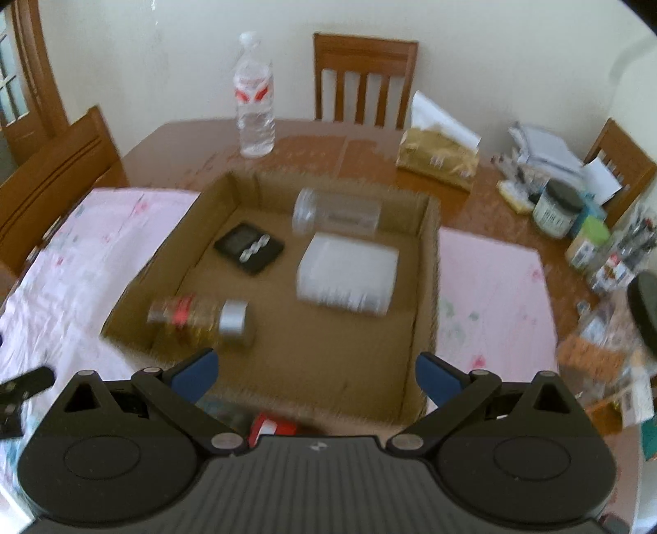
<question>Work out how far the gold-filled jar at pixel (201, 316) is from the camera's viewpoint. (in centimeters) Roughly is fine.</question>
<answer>approximately 24 cm</answer>
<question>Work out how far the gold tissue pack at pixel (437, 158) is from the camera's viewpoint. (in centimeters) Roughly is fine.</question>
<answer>approximately 43 cm</answer>
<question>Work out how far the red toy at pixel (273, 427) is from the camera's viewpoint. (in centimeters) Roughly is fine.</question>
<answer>approximately 19 cm</answer>
